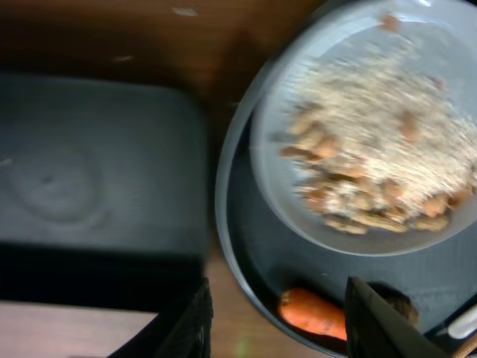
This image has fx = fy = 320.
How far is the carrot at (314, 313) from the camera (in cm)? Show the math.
Physical span ≈ 3.1 cm
Endpoints: (308, 332), (321, 298)
Span in the image = √((321 - 308)² + (332 - 298)²) = 36 px
Distance from the camera = focal length × physical span / span in the image = 320 × 3.1 / 36 = 27.6 cm
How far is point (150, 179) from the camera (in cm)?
25.9
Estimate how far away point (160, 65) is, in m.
0.221
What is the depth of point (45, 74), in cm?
22.4
